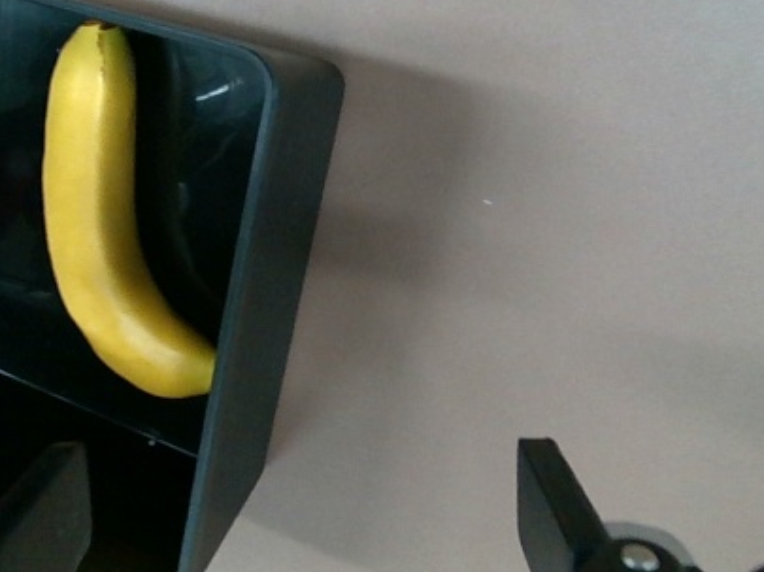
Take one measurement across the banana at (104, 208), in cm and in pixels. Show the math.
Actual size ~ 16.6 cm
Endpoints: (61, 51), (157, 394)
Size in pixels = sqrt((157 - 61)**2 + (394 - 51)**2) = 356 px
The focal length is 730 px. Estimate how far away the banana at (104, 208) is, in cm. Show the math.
Depth = focal length * actual size / size in pixels = 730 * 16.6 / 356 = 34.0 cm
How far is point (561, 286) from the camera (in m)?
0.313
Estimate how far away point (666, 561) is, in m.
0.102
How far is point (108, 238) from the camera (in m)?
0.341
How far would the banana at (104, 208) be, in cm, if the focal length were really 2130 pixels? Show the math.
Depth = focal length * actual size / size in pixels = 2130 * 16.6 / 356 = 99.3 cm
